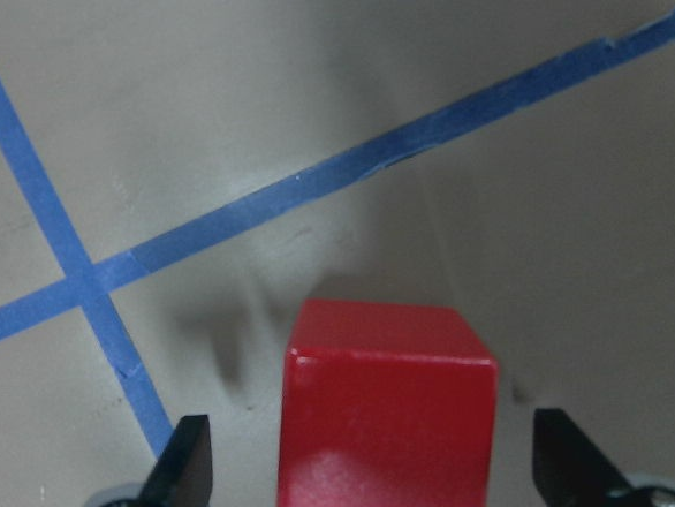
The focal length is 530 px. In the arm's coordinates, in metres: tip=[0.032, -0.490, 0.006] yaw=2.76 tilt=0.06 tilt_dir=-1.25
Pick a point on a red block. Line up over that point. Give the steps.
Red block: pixel (392, 409)
Spot straight below the gripper: (368, 424)
Gap right in the picture: about 0.004 m
Gap up in the picture: about 0.020 m
Picture right, in the arm's axes = (cos(yaw), sin(yaw)) = (cos(2.76), sin(2.76)) = (-0.928, 0.372)
Picture up, in the arm's axes = (-sin(yaw), cos(yaw)) = (-0.372, -0.928)
Move = gap right * picture right + gap up * picture up = 0.004 * (-0.928, 0.372) + 0.020 * (-0.372, -0.928) = (-0.011, -0.017) m
Goal = tip + move = (0.032, -0.490) + (-0.011, -0.017) = (0.021, -0.507) m
Distance to move = sqrt((-0.011)^2 + (-0.017)^2) = 0.02025 m
Lined up before moving (within 0.02 m)? 0.02025 >= 0.02, so no
